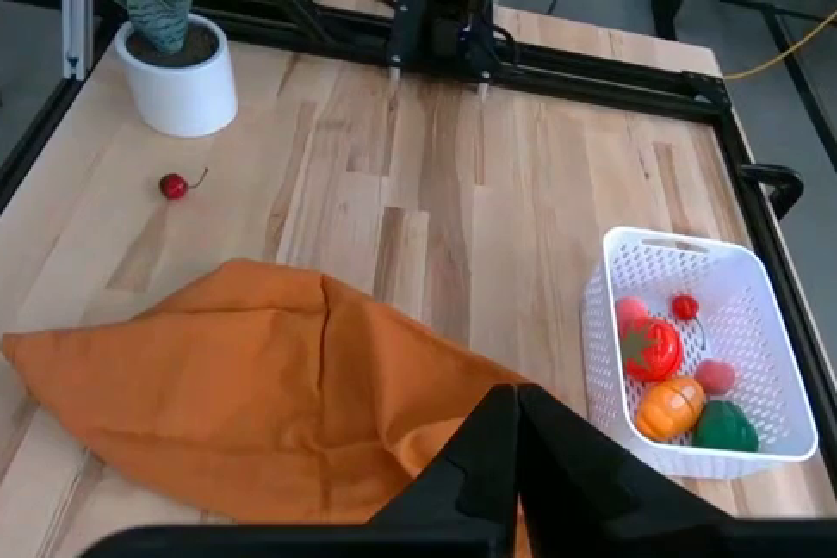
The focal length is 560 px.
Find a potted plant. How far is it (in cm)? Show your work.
Pixel: (169, 43)
Endpoints: (128, 74), (229, 57)
Apparent size = sqrt((229 - 128)**2 + (74 - 57)**2) = 102 px
True size ~ 8.9 cm
Depth = focal length * true size / apparent size = 560 * 8.9 / 102 = 48.9 cm
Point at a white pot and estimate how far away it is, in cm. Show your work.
Pixel: (185, 97)
Endpoints: (130, 84), (230, 70)
Apparent size = sqrt((230 - 130)**2 + (84 - 70)**2) = 101 px
True size ~ 8.9 cm
Depth = focal length * true size / apparent size = 560 * 8.9 / 101 = 49.3 cm
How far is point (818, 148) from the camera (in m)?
2.293
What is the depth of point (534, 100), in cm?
68.4
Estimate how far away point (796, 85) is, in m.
2.534
